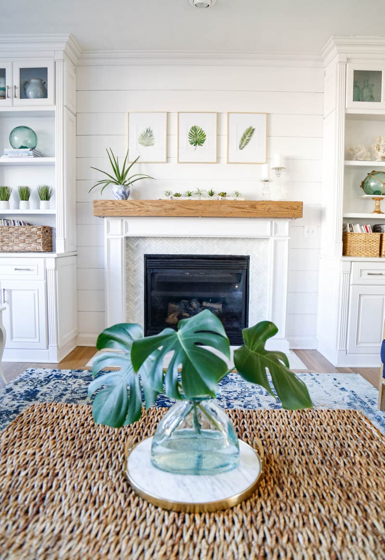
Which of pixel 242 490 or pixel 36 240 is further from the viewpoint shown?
pixel 36 240

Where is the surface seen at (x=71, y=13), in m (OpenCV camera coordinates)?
(-0.84, -1.87, 2.77)

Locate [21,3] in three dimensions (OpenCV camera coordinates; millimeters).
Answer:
(-1153, -1864, 2668)

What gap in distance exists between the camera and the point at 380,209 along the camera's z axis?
3.51 meters

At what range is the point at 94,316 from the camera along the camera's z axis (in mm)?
3578

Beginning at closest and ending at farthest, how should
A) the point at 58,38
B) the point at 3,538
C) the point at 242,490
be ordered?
the point at 3,538, the point at 242,490, the point at 58,38

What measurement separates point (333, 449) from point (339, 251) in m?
2.38

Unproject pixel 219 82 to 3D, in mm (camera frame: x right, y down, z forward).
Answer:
(234, -1705, 3408)

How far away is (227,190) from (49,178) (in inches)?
61.9

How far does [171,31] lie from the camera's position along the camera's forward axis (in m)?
3.02

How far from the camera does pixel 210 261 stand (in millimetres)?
3475

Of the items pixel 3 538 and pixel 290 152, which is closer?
pixel 3 538

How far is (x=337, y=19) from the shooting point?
2838 mm

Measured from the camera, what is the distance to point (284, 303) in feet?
11.0

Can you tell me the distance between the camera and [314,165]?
11.4 ft

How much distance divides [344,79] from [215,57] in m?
1.07

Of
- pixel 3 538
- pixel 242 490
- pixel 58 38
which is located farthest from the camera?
pixel 58 38

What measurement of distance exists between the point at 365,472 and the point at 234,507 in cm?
36

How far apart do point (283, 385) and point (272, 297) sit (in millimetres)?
2432

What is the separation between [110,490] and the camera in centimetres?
88

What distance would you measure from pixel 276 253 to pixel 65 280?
1774 millimetres

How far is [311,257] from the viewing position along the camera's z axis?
3.53 meters

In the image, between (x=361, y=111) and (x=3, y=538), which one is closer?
(x=3, y=538)
